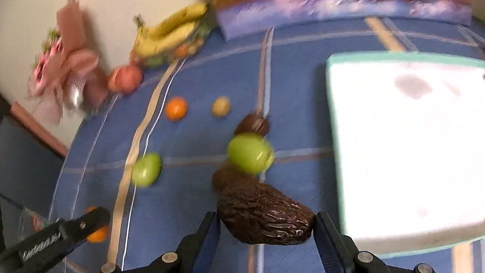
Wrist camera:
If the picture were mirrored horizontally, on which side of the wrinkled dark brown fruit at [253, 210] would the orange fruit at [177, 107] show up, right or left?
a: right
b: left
a

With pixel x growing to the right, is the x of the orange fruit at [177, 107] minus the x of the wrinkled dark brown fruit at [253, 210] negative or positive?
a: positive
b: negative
b

